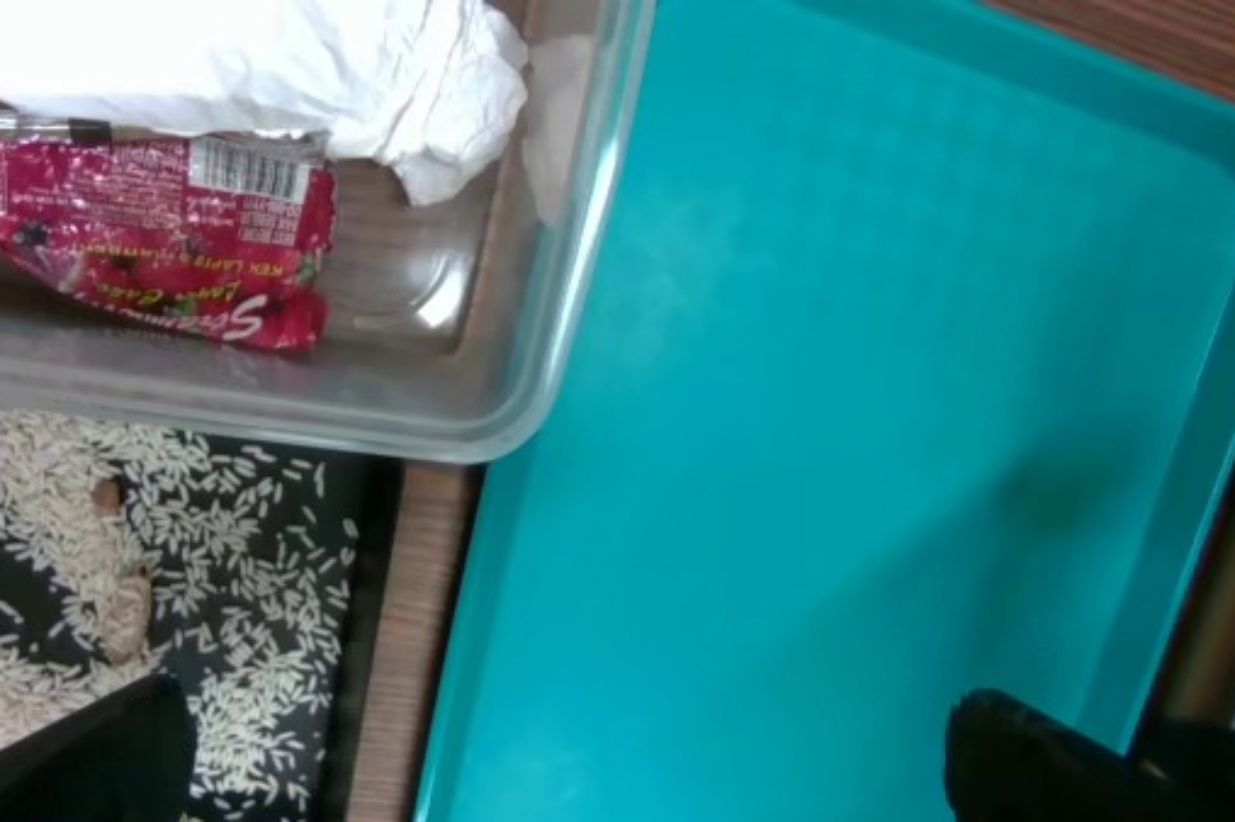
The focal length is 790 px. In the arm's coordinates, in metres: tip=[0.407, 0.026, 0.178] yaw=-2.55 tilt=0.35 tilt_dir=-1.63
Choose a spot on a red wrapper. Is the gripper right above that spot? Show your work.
Red wrapper: pixel (168, 227)
Going straight down, the gripper lands at: (455, 447)
Offset right in the image ≈ -0.082 m
Offset up in the image ≈ 0.070 m
Image right, in the arm's axes = (cos(yaw), sin(yaw)) = (cos(-2.55), sin(-2.55)) = (-0.830, -0.558)
Image up, in the arm's axes = (-sin(yaw), cos(yaw)) = (0.558, -0.830)
Move = offset right · image right + offset up · image up = -0.082 · (-0.830, -0.558) + 0.070 · (0.558, -0.830) = (0.107, -0.012) m
New position = tip + move = (0.407, 0.026) + (0.107, -0.012) = (0.514, 0.014) m
Distance to move = √(0.107² + (-0.012)²) = 0.108 m
Lined up (within 0.02 m)? 0.108 ≥ 0.02, so no
